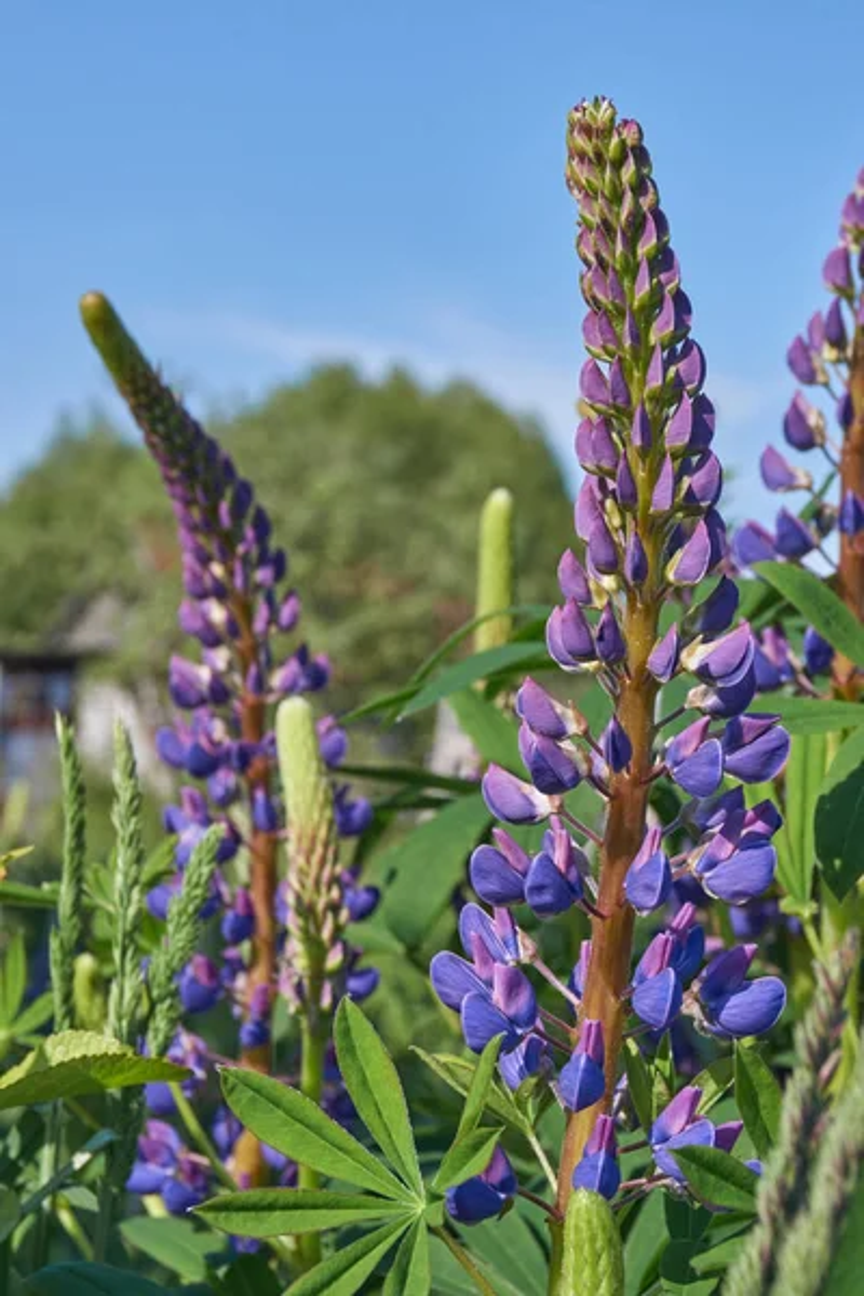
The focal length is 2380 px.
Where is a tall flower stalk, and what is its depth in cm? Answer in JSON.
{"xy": [640, 748], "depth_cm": 53.5}
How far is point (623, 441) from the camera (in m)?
0.55
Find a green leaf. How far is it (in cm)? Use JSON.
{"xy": [292, 1210], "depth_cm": 51.6}
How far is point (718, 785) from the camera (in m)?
0.54
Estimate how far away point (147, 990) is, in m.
0.59
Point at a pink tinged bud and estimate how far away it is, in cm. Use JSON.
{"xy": [649, 875], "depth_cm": 52.3}
